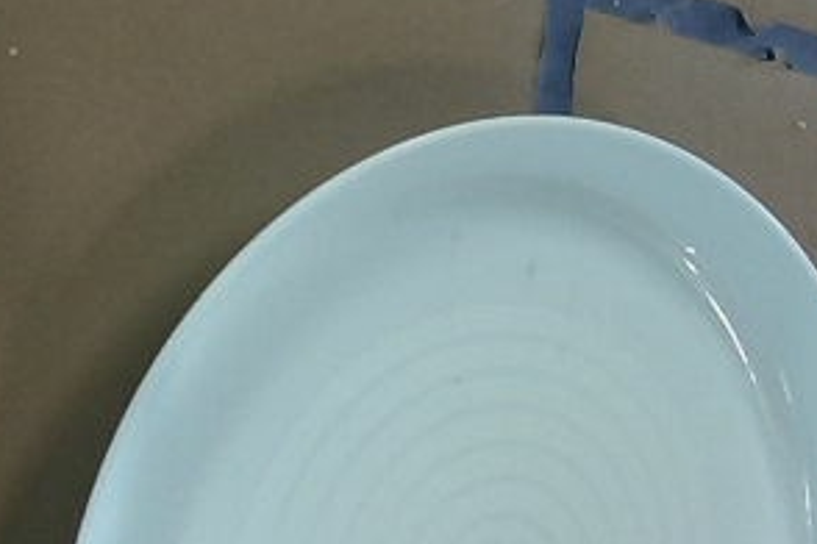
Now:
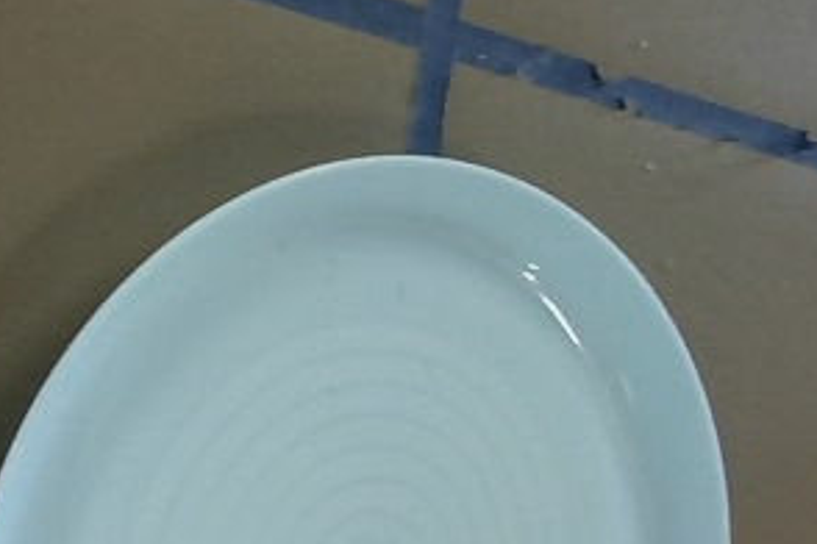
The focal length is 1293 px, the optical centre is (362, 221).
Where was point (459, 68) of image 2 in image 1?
[592, 15]
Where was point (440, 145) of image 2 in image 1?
[571, 103]
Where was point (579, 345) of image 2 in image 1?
[727, 326]
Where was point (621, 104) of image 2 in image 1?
[769, 54]
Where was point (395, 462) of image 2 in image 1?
[526, 460]
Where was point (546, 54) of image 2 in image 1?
out of view
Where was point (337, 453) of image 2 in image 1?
[462, 451]
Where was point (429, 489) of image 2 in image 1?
[563, 490]
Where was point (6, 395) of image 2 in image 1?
[96, 391]
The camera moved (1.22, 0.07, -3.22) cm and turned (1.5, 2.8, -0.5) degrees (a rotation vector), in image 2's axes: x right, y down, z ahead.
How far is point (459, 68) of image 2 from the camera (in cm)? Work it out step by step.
In image 1: (592, 15)
Lens distortion: small
Corrected for the turn = (592, 15) rotated by (-1.5, -2.8, 0.5) degrees = (528, 53)
Shift in x = 528 - 459 = 69 px
Pixels from centre = 528 - 362 = 166 px
Depth = (focal length × move right - pixels from centre × move ahead) / shift = (1293 × 1.22 - 166 × (-3.22)) / 69 = (1577.46 - (-534.52)) / 69 = 2111.98 / 69 = 30.6 cm
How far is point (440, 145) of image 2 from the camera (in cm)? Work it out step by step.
In image 1: (571, 103)
Lens distortion: small
Corrected for the turn = (571, 103) rotated by (-1.5, -2.8, 0.5) degrees = (507, 139)
Shift in x = 507 - 440 = 67 px
Pixels from centre = 507 - 362 = 145 px
Depth = (focal length × move right - pixels from centre × move ahead) / shift = (1293 × 1.22 - 145 × (-3.22)) / 67 = (1577.46 - (-466.9)) / 67 = 2044.36 / 67 = 30.5 cm
